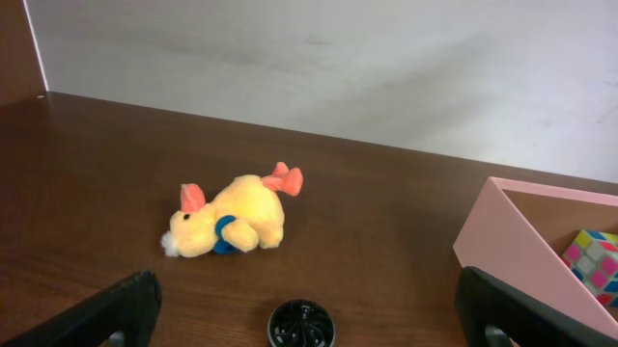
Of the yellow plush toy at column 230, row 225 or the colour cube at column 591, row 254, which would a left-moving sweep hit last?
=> The yellow plush toy
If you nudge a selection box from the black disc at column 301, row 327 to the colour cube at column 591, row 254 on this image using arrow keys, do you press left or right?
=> Right
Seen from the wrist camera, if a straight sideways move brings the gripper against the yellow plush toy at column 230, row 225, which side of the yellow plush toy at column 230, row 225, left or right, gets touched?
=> Right
